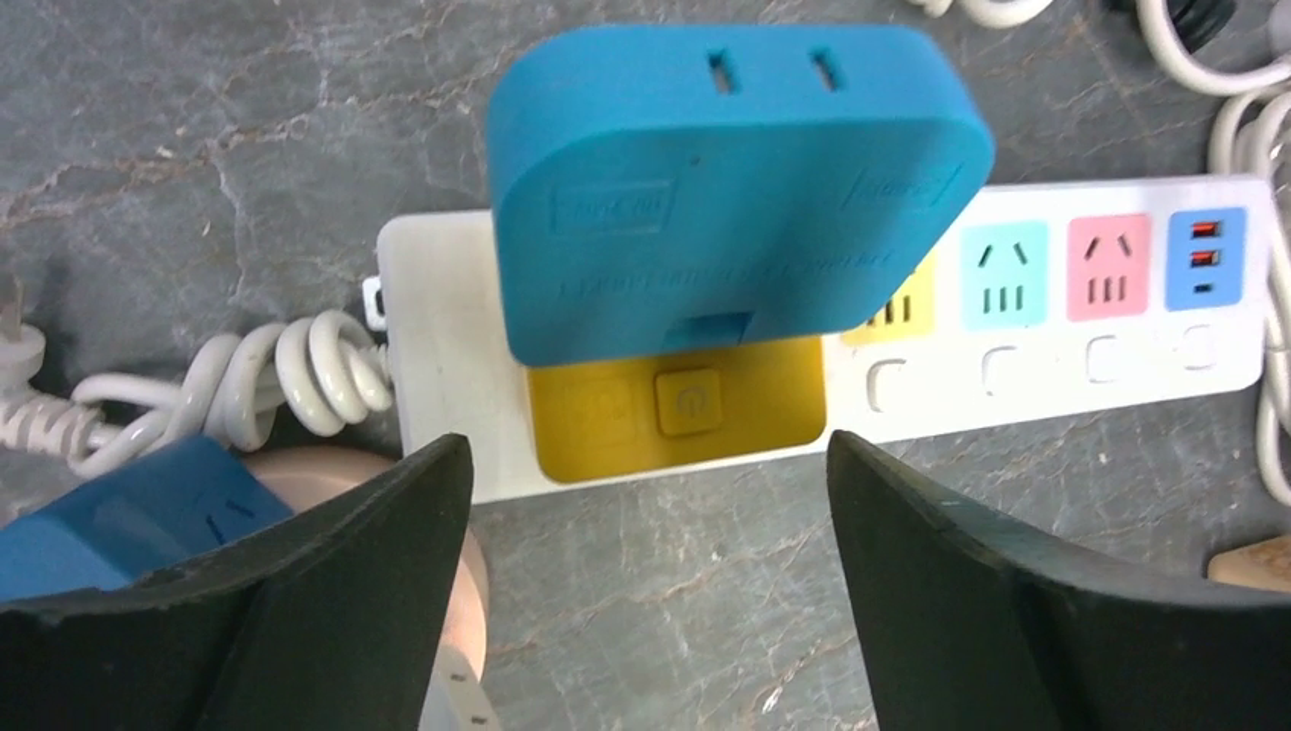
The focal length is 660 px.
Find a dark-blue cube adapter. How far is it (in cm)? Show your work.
Pixel: (742, 166)
Edge pixels: (493, 204), (993, 153)
Span in pixels = sqrt((993 - 493)^2 + (204 - 153)^2) = 503 px
Actual span ≈ 6.0 cm
Depth = focal length * actual span / span in pixels = 660 * 6.0 / 503 = 7.9 cm
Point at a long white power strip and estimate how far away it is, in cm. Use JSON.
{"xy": [1087, 282], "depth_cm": 21.8}
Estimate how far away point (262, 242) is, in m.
0.18
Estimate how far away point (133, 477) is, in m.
0.13
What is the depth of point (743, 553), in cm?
23.4
